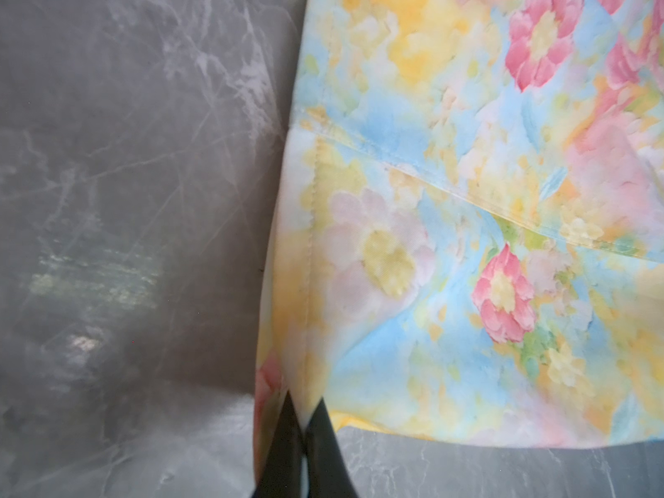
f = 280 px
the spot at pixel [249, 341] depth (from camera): 11.1 cm.
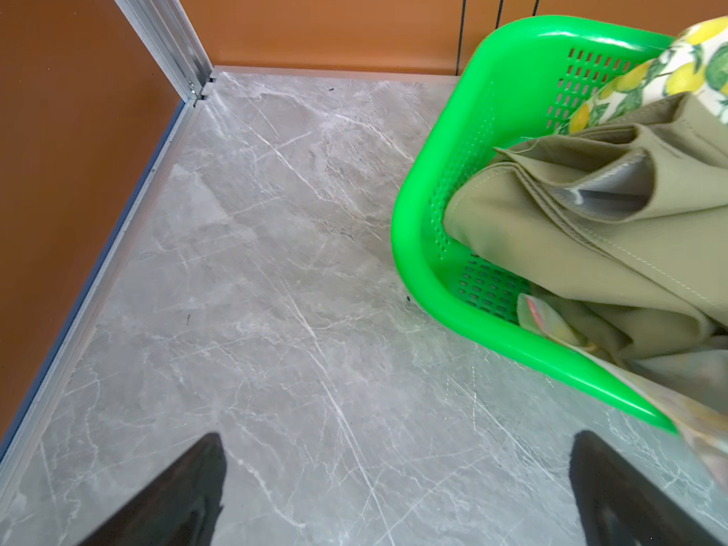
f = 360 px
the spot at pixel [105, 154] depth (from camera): 39.0 cm.
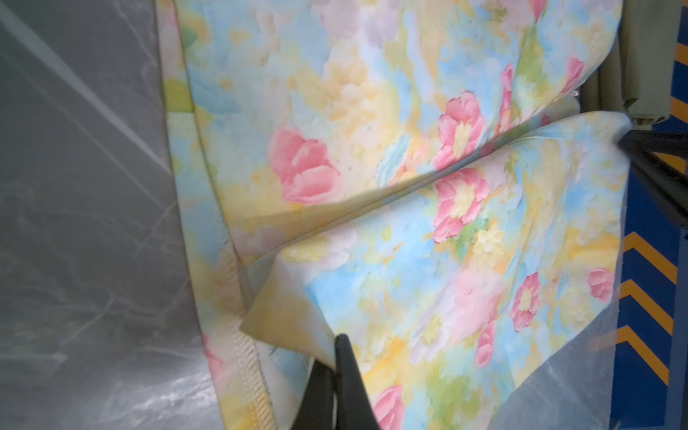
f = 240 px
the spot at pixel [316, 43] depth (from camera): 10.7 cm.
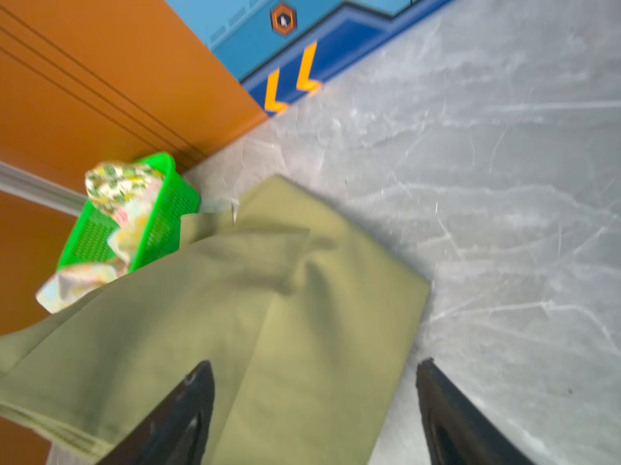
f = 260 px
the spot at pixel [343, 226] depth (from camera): 31.6 cm.
